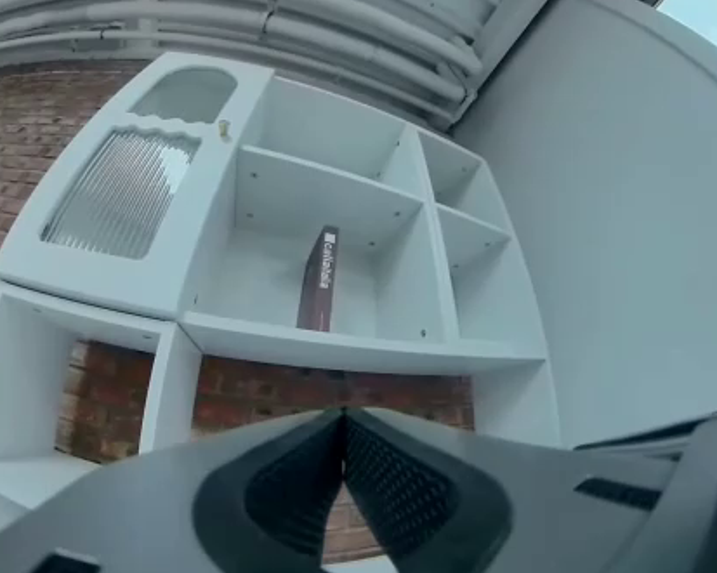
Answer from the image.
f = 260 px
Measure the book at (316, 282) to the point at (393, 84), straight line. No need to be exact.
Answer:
47 in
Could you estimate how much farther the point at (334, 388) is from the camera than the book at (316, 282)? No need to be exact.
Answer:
6 in
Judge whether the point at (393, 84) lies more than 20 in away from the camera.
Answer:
yes
